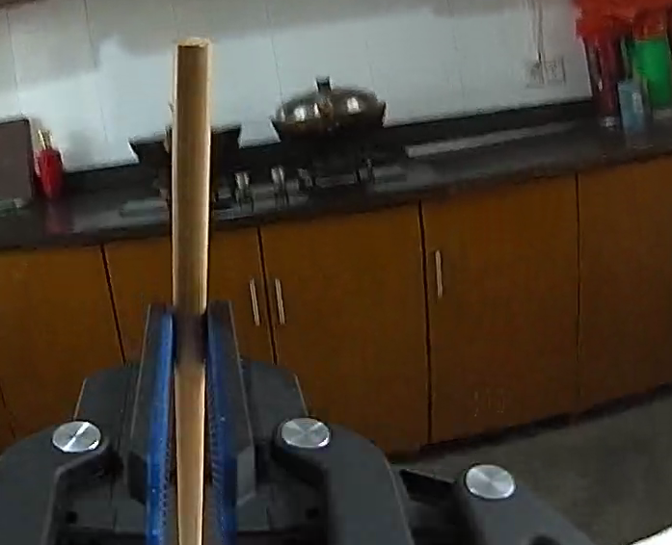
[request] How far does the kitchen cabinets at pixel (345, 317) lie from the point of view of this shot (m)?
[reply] 1.461m
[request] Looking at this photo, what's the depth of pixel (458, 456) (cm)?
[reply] 160.1cm
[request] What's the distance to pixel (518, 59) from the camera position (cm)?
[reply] 188.6cm
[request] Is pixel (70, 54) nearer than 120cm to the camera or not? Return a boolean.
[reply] false
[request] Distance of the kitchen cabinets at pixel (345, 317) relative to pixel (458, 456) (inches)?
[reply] 21.5in
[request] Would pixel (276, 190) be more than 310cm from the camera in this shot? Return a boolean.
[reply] false
